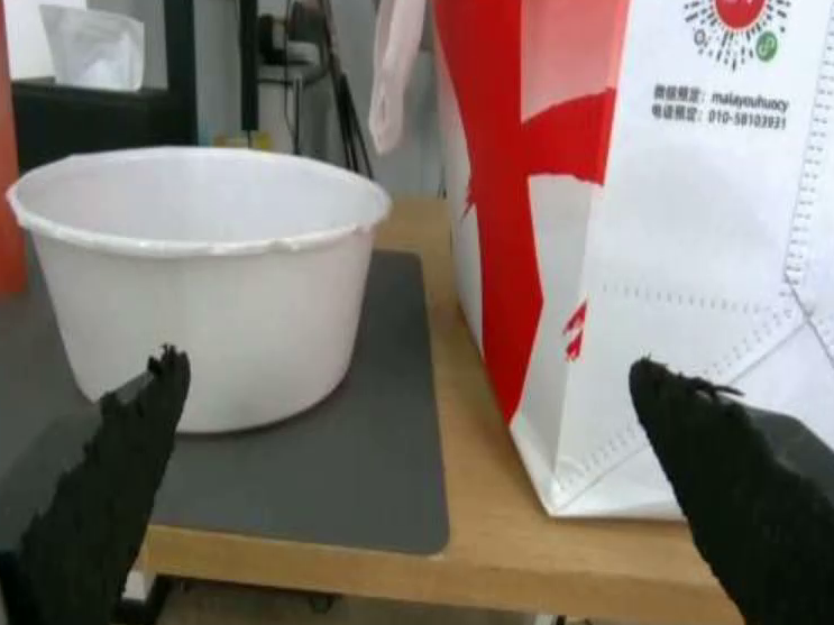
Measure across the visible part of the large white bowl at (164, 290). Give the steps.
Real span ~ 17.6 cm
Edges: (49, 290), (363, 290)
Apparent span = 363 - 49 = 314 px
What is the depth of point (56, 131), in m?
0.696
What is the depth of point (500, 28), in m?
0.279
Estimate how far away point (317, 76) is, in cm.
222.8
